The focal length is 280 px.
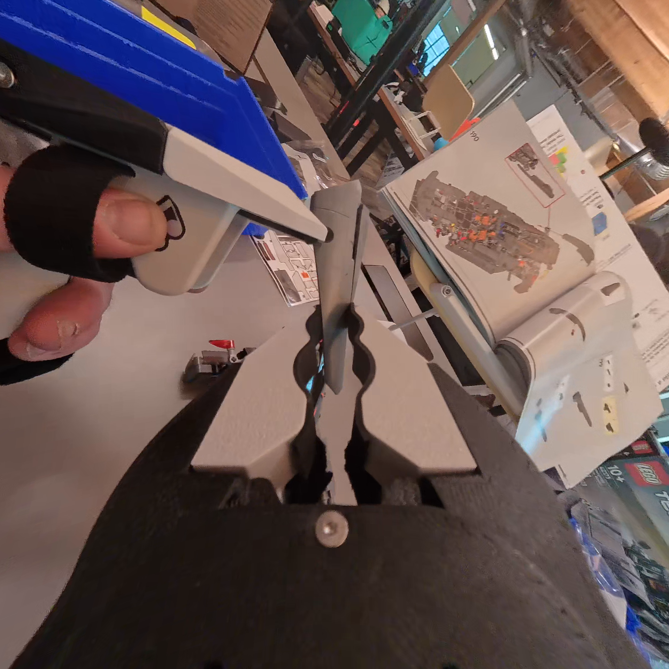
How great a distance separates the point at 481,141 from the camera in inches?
14.25

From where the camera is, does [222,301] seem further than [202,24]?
No

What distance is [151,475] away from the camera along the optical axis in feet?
0.200

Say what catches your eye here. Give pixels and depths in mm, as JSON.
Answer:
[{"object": "grey tabletop", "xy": [90, 416], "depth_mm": 218}, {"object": "open instruction book", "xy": [507, 235], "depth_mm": 352}, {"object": "partly built lego model", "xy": [213, 356], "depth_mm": 273}, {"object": "sticker sheet", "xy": [289, 268], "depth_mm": 454}]

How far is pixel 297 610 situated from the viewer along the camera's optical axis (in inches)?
1.60

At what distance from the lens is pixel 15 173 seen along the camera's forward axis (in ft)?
0.270

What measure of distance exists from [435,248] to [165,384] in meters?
0.335

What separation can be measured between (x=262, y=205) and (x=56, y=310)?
3.80 inches

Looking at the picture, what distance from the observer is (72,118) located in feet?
0.263

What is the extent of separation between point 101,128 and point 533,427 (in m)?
0.464

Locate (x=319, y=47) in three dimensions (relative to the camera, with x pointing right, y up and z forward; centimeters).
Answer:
(-10.9, 210.5, 205.7)

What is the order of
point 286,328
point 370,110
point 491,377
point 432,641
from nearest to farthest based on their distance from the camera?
point 432,641 < point 286,328 < point 491,377 < point 370,110

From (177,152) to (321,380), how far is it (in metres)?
0.122

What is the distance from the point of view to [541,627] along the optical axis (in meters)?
0.039

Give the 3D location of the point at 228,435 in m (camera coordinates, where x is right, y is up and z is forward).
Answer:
(-0.026, -0.025, 0.070)

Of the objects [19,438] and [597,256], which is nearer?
[19,438]

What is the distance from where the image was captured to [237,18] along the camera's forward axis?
1.802 ft

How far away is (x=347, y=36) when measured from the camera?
2.263 m
